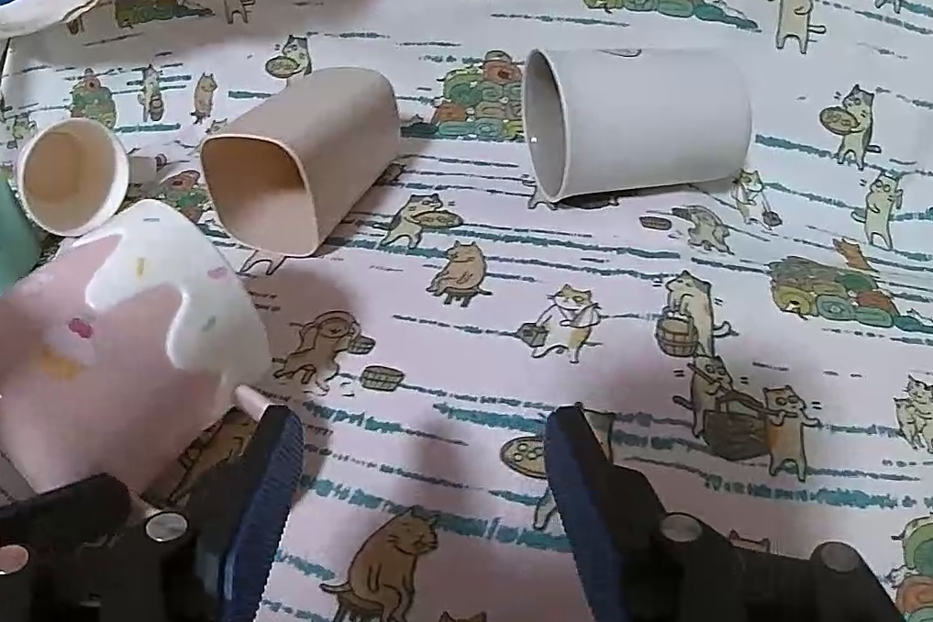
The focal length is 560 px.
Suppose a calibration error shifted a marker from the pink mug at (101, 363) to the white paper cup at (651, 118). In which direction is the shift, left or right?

right

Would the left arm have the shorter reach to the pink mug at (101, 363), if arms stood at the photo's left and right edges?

yes

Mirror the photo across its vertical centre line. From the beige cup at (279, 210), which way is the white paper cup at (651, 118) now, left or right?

left

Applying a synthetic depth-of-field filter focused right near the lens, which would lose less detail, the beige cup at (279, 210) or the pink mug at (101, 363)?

the pink mug

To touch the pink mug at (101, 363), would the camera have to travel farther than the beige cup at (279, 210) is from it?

no

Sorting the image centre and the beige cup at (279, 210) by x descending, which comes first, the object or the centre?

the centre

